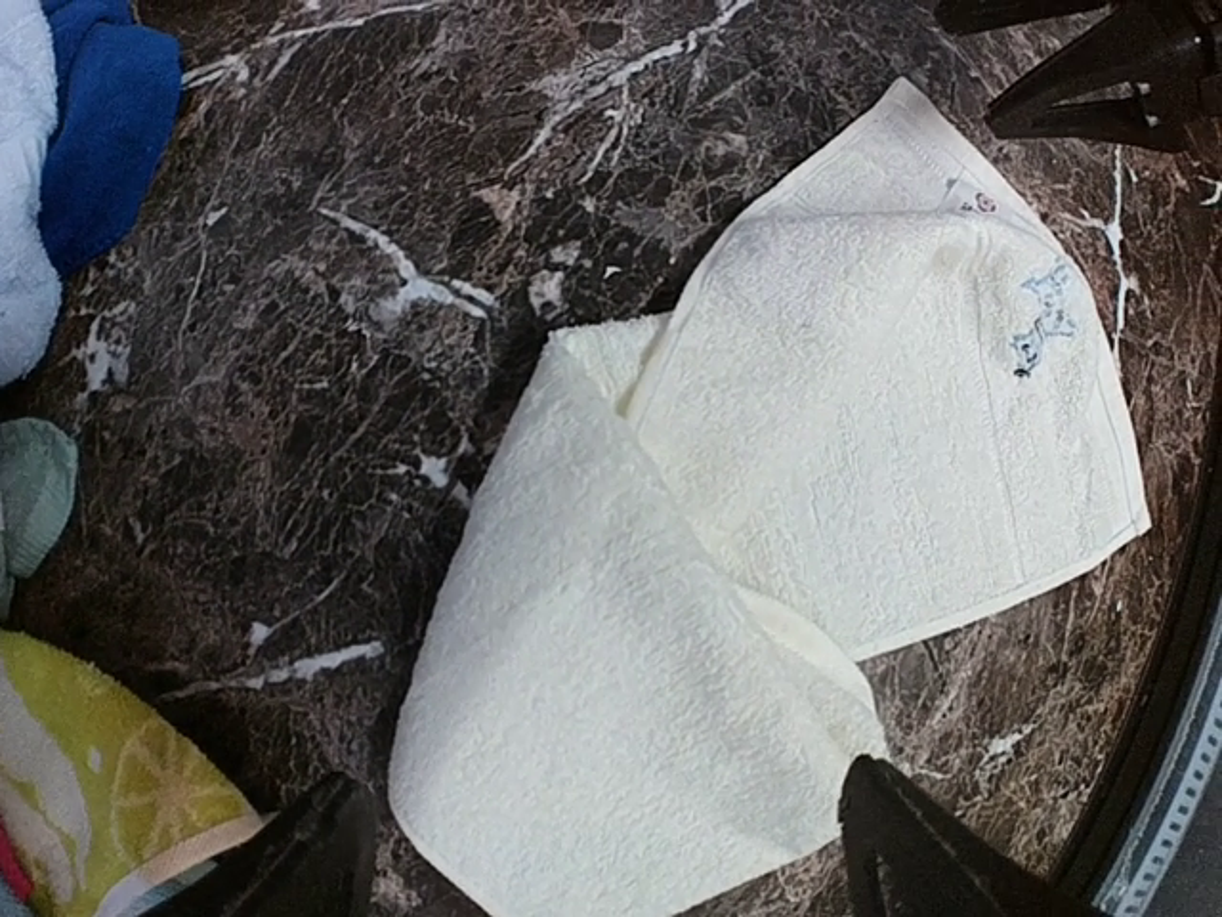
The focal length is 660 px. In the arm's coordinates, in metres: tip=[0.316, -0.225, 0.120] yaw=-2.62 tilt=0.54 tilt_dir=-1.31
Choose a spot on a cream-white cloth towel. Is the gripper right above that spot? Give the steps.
Cream-white cloth towel: pixel (749, 491)
Where the gripper would land: (561, 685)
Error right in the picture ≈ 0.060 m
Error up in the picture ≈ 0.054 m
Picture right, in the arm's axes = (cos(yaw), sin(yaw)) = (cos(-2.62), sin(-2.62)) = (-0.867, -0.498)
Picture up, in the arm's axes = (-sin(yaw), cos(yaw)) = (0.498, -0.867)
Move = error right × picture right + error up × picture up = 0.060 × (-0.867, -0.498) + 0.054 × (0.498, -0.867) = (-0.025, -0.077) m
Target = tip + move = (0.316, -0.225) + (-0.025, -0.077) = (0.291, -0.302) m
Length of the move = √((-0.025)² + (-0.077)²) = 0.081 m
Lined up (within 0.02 m)? 0.081 ≥ 0.02, so no
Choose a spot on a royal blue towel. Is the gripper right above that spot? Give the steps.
Royal blue towel: pixel (117, 67)
Where the gripper would land: (561, 685)
Error right in the picture ≈ -0.159 m
Error up in the picture ≈ 0.200 m
Picture right, in the arm's axes = (cos(yaw), sin(yaw)) = (cos(-2.62), sin(-2.62)) = (-0.867, -0.498)
Picture up, in the arm's axes = (-sin(yaw), cos(yaw)) = (0.498, -0.867)
Move = error right × picture right + error up × picture up = -0.159 × (-0.867, -0.498) + 0.200 × (0.498, -0.867) = (0.237, -0.094) m
Target = tip + move = (0.316, -0.225) + (0.237, -0.094) = (0.553, -0.319) m
Length of the move = √(0.237² + (-0.094)²) = 0.255 m
Lined up (within 0.02 m)? 0.255 ≥ 0.02, so no
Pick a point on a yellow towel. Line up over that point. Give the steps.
Yellow towel: pixel (111, 803)
Where the gripper would land: (561, 685)
Error right in the picture ≈ -0.130 m
Error up in the picture ≈ -0.035 m
Picture right, in the arm's axes = (cos(yaw), sin(yaw)) = (cos(-2.62), sin(-2.62)) = (-0.867, -0.498)
Picture up, in the arm's axes = (-sin(yaw), cos(yaw)) = (0.498, -0.867)
Move = error right × picture right + error up × picture up = -0.130 × (-0.867, -0.498) + (-0.035) × (0.498, -0.867) = (0.095, 0.095) m
Target = tip + move = (0.316, -0.225) + (0.095, 0.095) = (0.411, -0.130) m
Length of the move = √(0.095² + 0.095²) = 0.134 m
Lined up before the move (within 0.02 m)? 0.134 ≥ 0.02, so no
